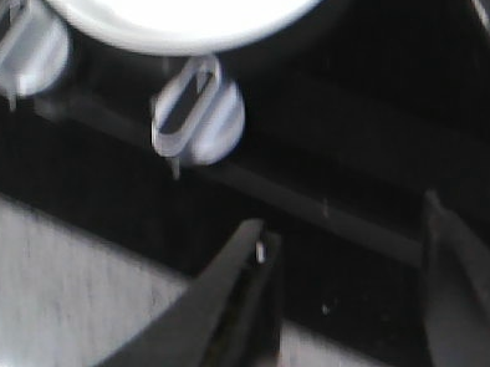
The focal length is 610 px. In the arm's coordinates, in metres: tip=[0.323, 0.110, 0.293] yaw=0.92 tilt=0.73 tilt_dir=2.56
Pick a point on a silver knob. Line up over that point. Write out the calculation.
Silver knob: pixel (19, 51)
Where the gripper would land: (375, 302)
Gap right in the image ~ -0.160 m
Gap up in the image ~ 0.111 m
Image right, in the arm's axes = (cos(yaw), sin(yaw)) = (cos(0.92), sin(0.92)) = (0.606, 0.796)
Image up, in the arm's axes = (-sin(yaw), cos(yaw)) = (-0.796, 0.606)
Move = gap right * image right + gap up * image up = -0.160 * (0.606, 0.796) + 0.111 * (-0.796, 0.606) = (-0.185, -0.060) m
Goal = tip + move = (0.323, 0.110) + (-0.185, -0.060) = (0.138, 0.050) m
Length of the move = sqrt((-0.185)**2 + (-0.060)**2) = 0.194 m
Lined up before moving (within 0.02 m)? 0.194 >= 0.02, so no
